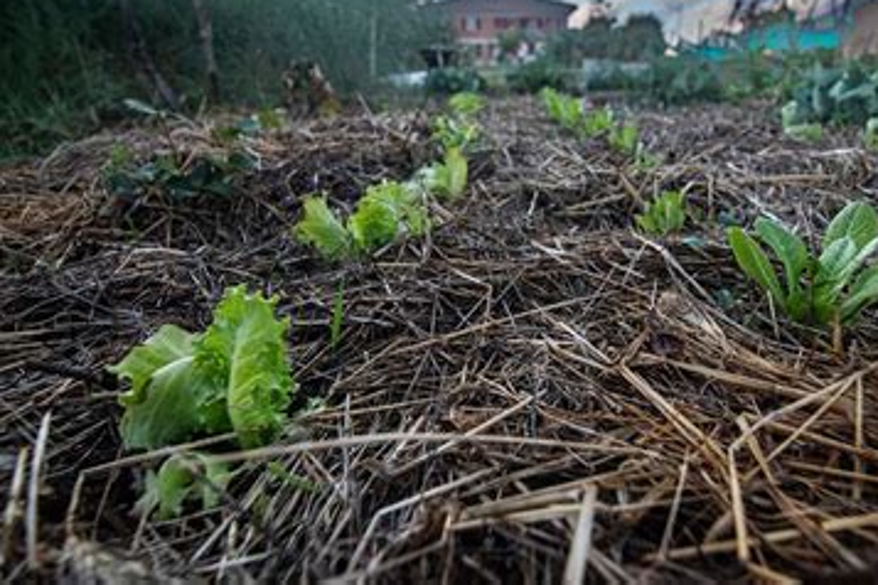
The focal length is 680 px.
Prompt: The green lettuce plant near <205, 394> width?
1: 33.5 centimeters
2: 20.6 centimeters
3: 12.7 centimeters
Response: 3: 12.7 centimeters

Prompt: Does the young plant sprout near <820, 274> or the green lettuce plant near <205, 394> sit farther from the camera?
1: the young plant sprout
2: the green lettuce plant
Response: 1: the young plant sprout

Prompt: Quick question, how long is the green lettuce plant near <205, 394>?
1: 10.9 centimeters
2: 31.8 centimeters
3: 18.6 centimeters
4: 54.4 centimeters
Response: 3: 18.6 centimeters

